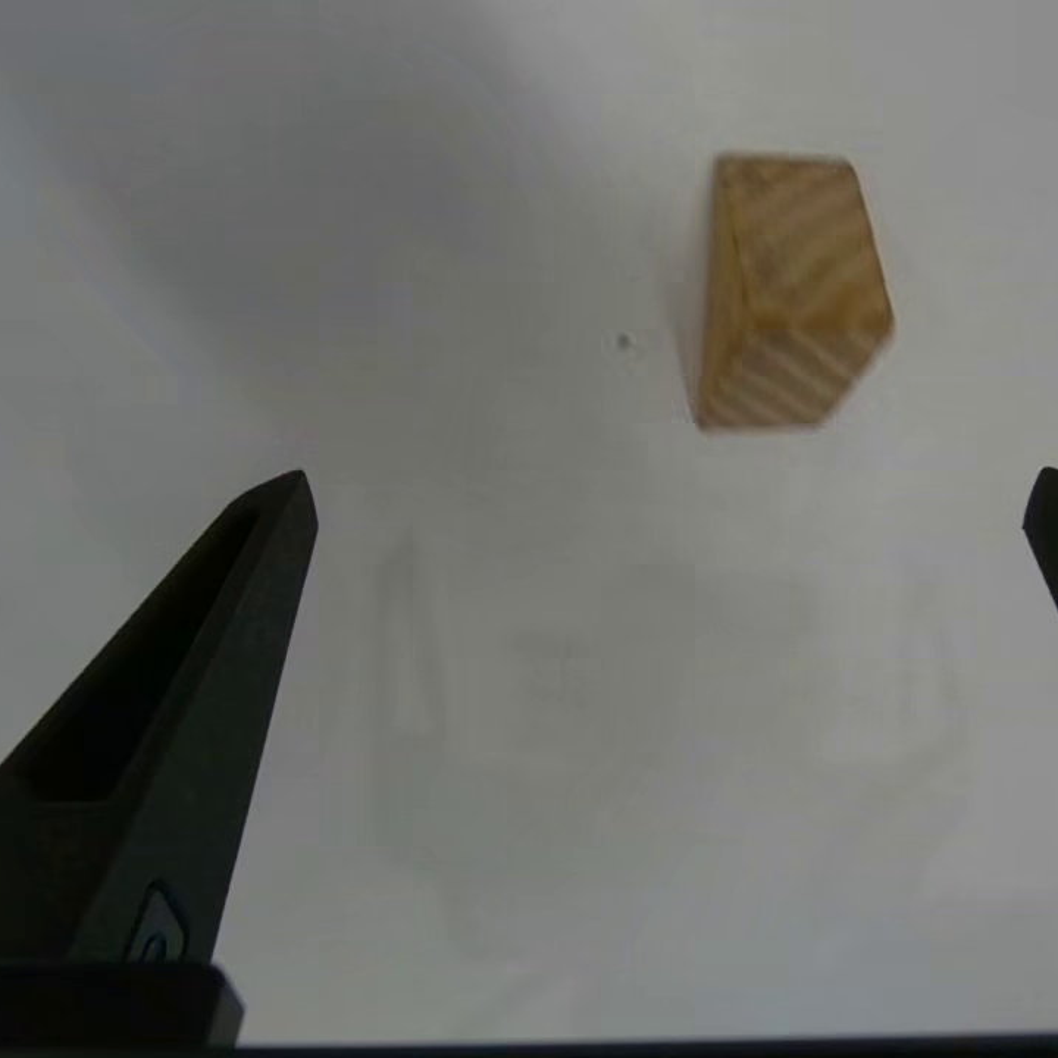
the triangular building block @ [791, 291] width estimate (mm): 32
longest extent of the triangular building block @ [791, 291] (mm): 48
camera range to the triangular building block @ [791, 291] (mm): 158
